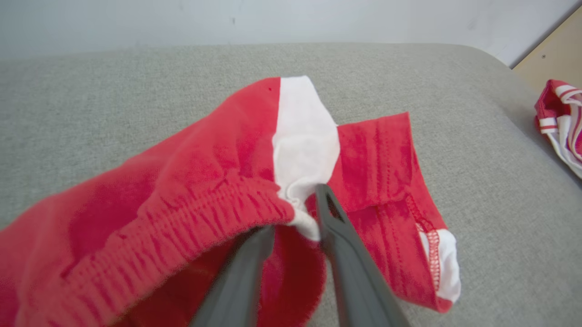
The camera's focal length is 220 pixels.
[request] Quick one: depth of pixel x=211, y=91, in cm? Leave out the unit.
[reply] 18
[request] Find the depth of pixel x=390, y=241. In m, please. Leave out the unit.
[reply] 0.11
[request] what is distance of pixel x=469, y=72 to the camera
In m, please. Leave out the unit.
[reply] 0.31
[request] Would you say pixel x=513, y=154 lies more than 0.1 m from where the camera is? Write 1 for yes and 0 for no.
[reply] 1
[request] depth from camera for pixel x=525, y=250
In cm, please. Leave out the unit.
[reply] 15
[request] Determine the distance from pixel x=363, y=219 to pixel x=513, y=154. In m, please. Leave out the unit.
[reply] 0.21
